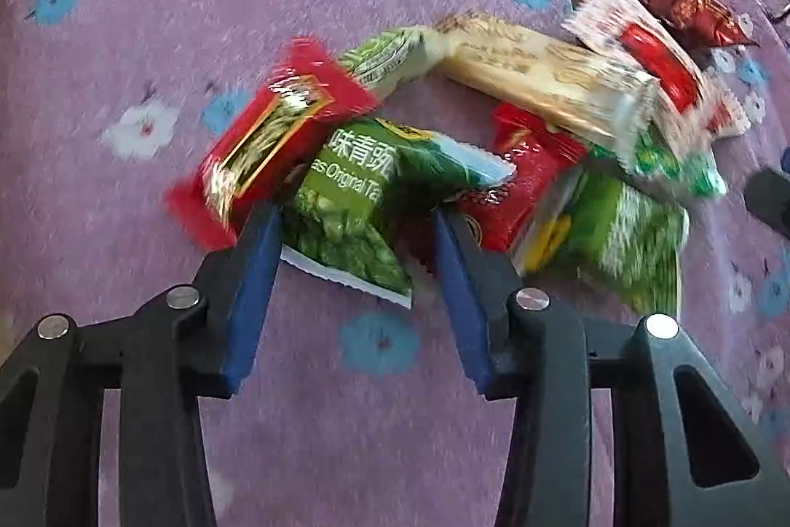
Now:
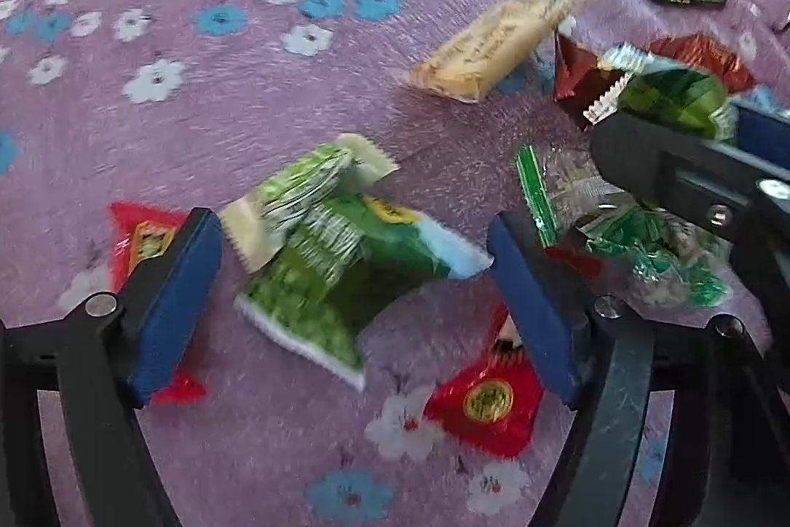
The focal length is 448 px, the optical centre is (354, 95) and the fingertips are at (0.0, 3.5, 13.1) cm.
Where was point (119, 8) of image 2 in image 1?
out of view
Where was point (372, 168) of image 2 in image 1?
[434, 47]
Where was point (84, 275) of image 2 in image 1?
[136, 110]
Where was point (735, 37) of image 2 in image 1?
[734, 10]
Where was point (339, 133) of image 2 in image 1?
[393, 15]
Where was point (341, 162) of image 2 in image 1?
[410, 39]
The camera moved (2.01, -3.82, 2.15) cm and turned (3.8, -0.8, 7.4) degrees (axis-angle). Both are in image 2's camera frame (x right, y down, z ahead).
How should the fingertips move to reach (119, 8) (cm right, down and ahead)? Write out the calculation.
Same point in image 1: out of view, so can't triangulate
Depth by eye ≈ 20.5 cm
Right of the camera ≈ -12.1 cm
Down from the camera ≈ -4.5 cm
From the fingertips = (right, down, depth) - fingertips = (-12.1, -4.5, 20.5) - (0.0, 3.5, 13.1) = (-12.1, -8.0, 7.4) cm
Between the fingers? no
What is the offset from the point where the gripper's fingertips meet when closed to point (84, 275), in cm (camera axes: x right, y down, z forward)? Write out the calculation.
Same point in image 1: (136, 110)
Lens distortion: too large to triangulate
Depth by eye ≈ 12.7 cm
Right of the camera ≈ -9.5 cm
Down from the camera ≈ 6.3 cm
From the fingertips = (right, down, depth) - fingertips = (-9.5, 6.3, 12.7) - (0.0, 3.5, 13.1) = (-9.5, 2.8, -0.4) cm
Between the fingers? no
